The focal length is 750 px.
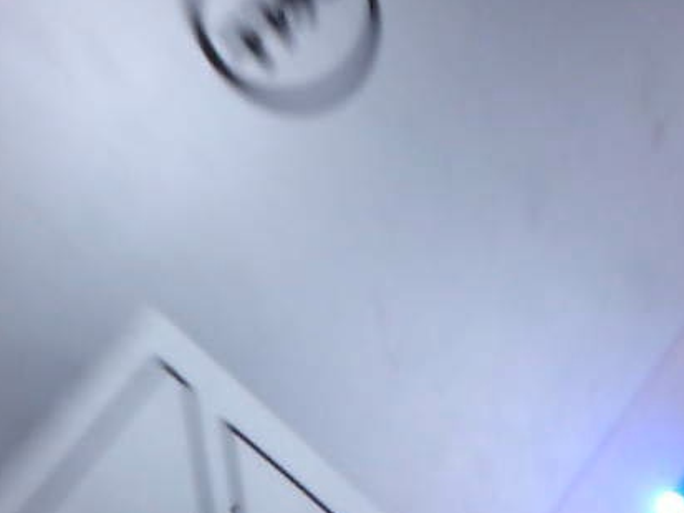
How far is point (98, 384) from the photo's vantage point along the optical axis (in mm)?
146

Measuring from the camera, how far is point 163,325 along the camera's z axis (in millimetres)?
148

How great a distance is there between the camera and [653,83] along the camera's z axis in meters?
0.177

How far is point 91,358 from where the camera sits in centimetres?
14.6

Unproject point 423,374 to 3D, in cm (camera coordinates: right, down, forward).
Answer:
(1.7, 2.5, 16.0)

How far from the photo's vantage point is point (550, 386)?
0.169 m

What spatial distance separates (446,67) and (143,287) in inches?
3.11

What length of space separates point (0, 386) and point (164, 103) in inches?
2.50

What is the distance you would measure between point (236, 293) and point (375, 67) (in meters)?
0.056

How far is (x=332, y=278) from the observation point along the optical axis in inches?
6.12

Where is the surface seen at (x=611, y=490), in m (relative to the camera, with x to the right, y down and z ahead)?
(0.061, 0.053, 0.175)

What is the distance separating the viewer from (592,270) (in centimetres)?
17.2

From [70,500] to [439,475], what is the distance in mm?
75

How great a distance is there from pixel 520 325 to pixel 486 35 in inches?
2.50

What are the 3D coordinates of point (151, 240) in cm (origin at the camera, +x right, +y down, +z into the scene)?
(-3.8, -0.3, 14.7)

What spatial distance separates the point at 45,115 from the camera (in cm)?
14.1

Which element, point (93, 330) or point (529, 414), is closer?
point (93, 330)

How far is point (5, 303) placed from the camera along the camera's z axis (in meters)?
0.141

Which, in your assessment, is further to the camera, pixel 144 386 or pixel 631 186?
pixel 631 186

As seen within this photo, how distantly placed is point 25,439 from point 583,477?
12.0 centimetres

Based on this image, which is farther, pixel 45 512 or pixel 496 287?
pixel 496 287
